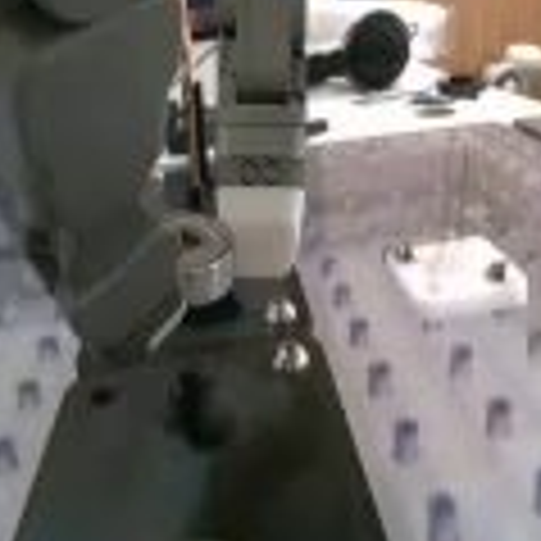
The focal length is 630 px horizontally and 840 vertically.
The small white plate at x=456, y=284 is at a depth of 22.7 centimeters.
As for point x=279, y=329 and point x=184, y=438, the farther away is point x=279, y=329.
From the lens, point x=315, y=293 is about 24.4 centimeters away.
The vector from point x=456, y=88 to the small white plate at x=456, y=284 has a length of 78.5 centimeters.
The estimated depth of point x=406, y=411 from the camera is 17.3 centimeters.
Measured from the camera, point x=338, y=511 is 13.3 centimeters away.
